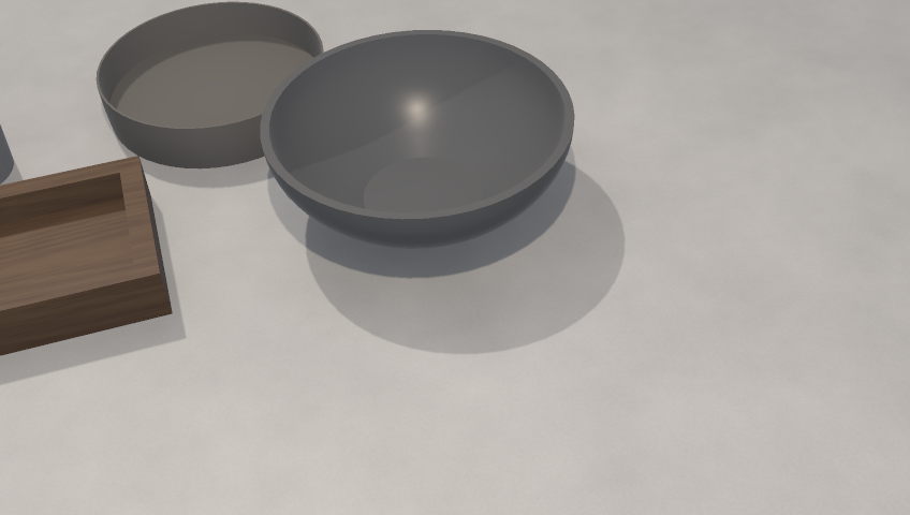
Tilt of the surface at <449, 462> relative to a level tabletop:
0 degrees
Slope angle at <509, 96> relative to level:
55 degrees
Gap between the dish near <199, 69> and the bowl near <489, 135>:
1.4 cm
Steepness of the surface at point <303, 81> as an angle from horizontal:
83 degrees
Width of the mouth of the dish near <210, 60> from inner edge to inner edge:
9.9 cm
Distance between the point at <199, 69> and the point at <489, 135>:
15.0 cm
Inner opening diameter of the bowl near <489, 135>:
11.4 cm
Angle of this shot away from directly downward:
46 degrees
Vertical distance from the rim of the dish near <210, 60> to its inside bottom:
1.7 cm
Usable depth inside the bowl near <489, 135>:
4.0 cm
